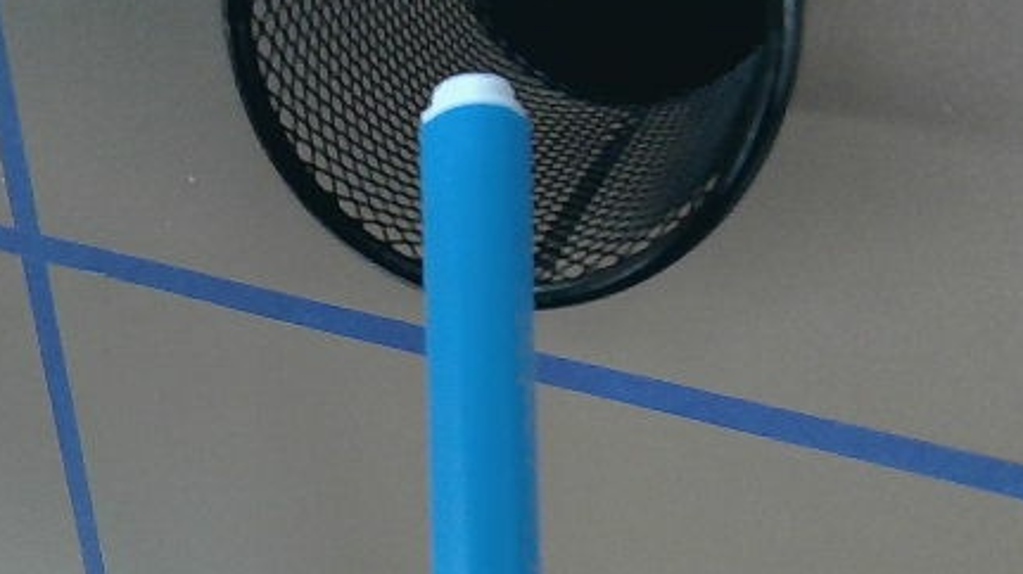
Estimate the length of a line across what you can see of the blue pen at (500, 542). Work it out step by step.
Real size ≈ 1.3 cm
Edges: (432, 544), (537, 542)
Apparent size = √((537 - 432)² + (544 - 542)²) = 105 px
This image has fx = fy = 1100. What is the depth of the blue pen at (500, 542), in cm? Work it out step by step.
Depth = focal length · real size / apparent size = 1100 · 1.3 / 105 = 13.6 cm
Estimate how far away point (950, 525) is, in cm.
28.9
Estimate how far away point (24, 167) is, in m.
0.34
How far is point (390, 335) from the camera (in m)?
0.33
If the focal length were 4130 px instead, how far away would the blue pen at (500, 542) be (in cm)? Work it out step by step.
Depth = focal length · real size / apparent size = 4130 · 1.3 / 105 = 51.1 cm
